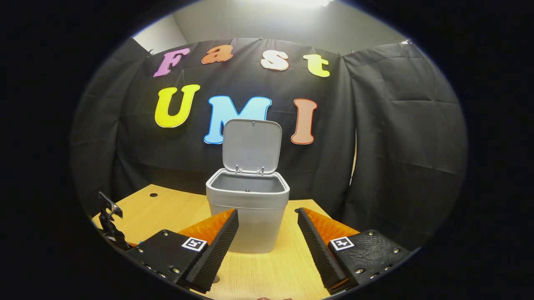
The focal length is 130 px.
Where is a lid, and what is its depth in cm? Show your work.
Position in the image: (251, 136)
Endpoints: (222, 144), (279, 148)
Apparent span = sqrt((279 - 222)^2 + (148 - 144)^2) = 57 px
True span: about 19.1 cm
Distance = focal length * true span / apparent span = 130 * 19.1 / 57 = 43.6 cm
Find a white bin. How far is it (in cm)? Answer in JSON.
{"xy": [247, 188], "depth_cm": 46.6}
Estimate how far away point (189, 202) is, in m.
0.592
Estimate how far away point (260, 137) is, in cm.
43.1
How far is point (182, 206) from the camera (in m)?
0.534
